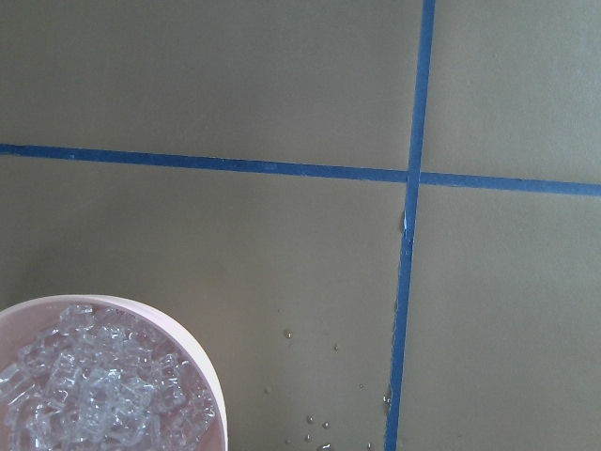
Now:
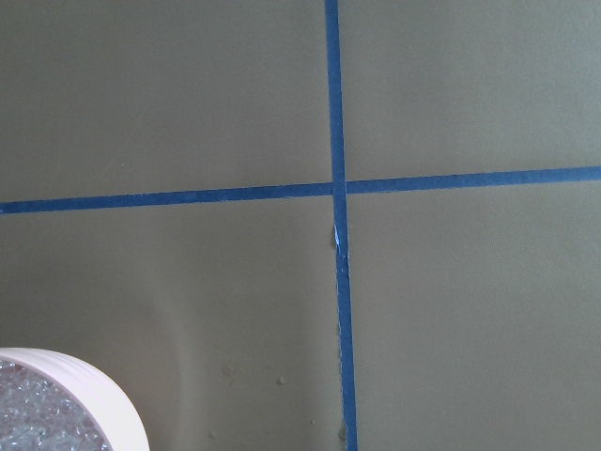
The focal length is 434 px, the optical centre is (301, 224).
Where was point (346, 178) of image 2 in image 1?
[421, 169]
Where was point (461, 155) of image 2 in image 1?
[526, 161]
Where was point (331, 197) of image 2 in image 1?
[404, 185]
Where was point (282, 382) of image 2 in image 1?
[338, 348]
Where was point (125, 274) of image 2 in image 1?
[197, 234]
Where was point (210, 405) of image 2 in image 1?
[268, 363]
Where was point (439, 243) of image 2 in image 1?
[496, 238]
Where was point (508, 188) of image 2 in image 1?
[562, 196]
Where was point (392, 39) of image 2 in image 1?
[481, 45]
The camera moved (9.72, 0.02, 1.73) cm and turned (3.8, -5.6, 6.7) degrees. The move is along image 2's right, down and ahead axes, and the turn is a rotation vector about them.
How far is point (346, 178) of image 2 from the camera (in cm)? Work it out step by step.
Match in image 1: (421, 169)
Lens distortion: small
With the camera's turn undone = (421, 169) rotated by (-3.8, 5.6, -6.7) degrees = (461, 180)
Shift in x = 461 - 346 = 115 px
Pixels from centre = 461 - 301 = 160 px
Depth = (focal length · move right - pixels from centre · move ahead) / shift = (434 · 9.72 - 160 · 1.73) / 115 = (4218.48 - 276.8) / 115 = 3941.68 / 115 = 34.3 cm
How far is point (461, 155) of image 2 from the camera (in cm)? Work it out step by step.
Match in image 1: (526, 161)
Lens distortion: small
With the camera's turn undone = (526, 161) rotated by (-3.8, 5.6, -6.7) degrees = (572, 158)
Shift in x = 572 - 461 = 111 px
Pixels from centre = 572 - 301 = 271 px
Depth = (focal length · move right - pixels from centre · move ahead) / shift = (434 · 9.72 - 271 · 1.73) / 111 = (4218.48 - 468.83) / 111 = 3749.65 / 111 = 33.8 cm
